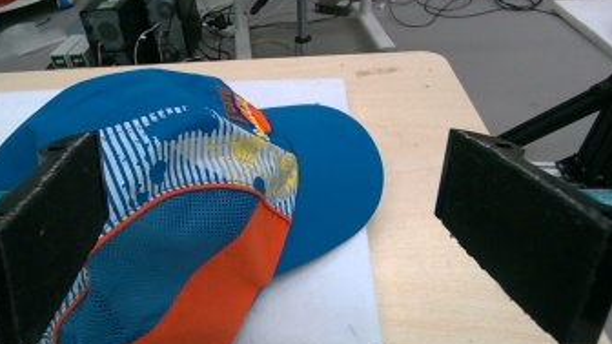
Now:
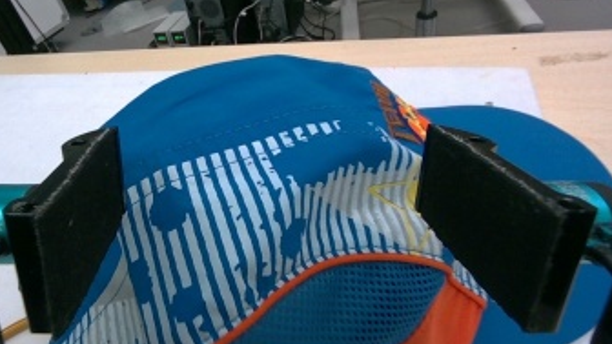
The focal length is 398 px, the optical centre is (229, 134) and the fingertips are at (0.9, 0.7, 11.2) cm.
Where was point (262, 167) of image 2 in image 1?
[138, 133]
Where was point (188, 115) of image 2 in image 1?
[90, 111]
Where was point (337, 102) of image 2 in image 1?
[191, 98]
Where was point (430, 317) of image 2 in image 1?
[251, 226]
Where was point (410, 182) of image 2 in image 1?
[234, 143]
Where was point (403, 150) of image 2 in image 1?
[227, 122]
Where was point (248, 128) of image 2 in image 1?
[129, 112]
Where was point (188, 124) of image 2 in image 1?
[90, 112]
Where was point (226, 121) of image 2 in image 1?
[115, 109]
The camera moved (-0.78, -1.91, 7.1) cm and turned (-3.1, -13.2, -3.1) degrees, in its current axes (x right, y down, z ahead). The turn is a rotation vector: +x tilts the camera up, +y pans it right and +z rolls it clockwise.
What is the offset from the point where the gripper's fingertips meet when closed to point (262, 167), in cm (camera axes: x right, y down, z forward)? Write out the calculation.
Match in image 1: (138, 133)
Lens distortion: small
With the camera's turn undone = (138, 133) rotated by (3.1, 13.2, 3.1) degrees = (232, 109)
Shift in y = 109 - 167 = -58 px
Pixels from centre = 109 - 134 = -25 px
Depth = (focal length · move down - pixels from centre · move ahead) / shift = (398 · (-1.91) - (-25) · 7.1) / (-58) = (-760.18 - (-177.5)) / (-58) = -582.68 / (-58) = 10.0 cm
Right of the camera = (x - centre x) · depth / focal length = (262 - 229) · 10.0 / 398 = 0.8 cm
Down from the camera = (y - centre y) · depth / focal length = (167 - 134) · 10.0 / 398 = 0.8 cm
Offset = (right, down, depth) - fingertips = (0.8, 0.8, 10.0) - (0.9, 0.7, 11.2) = (-0.1, 0.1, -1.2) cm
Between the fingers? yes
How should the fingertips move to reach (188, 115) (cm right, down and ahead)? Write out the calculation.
Match in image 1: (90, 111)
Lens distortion: small
With the camera's turn undone = (90, 111) rotated by (3.1, 13.2, 3.1) degrees = (188, 86)
Shift in y = 86 - 115 = -29 px
Pixels from centre = 86 - 134 = -48 px
Depth = (focal length · move down - pixels from centre · move ahead) / shift = (398 · (-1.91) - (-48) · 7.1) / (-29) = (-760.18 - (-340.8)) / (-29) = -419.38 / (-29) = 14.5 cm
Right of the camera = (x - centre x) · depth / focal length = (188 - 229) · 14.5 / 398 = -1.5 cm
Down from the camera = (y - centre y) · depth / focal length = (115 - 134) · 14.5 / 398 = -0.7 cm
Offset = (right, down, depth) - fingertips = (-1.5, -0.7, 14.5) - (0.9, 0.7, 11.2) = (-2.4, -1.4, 3.3) cm
Between the fingers? no
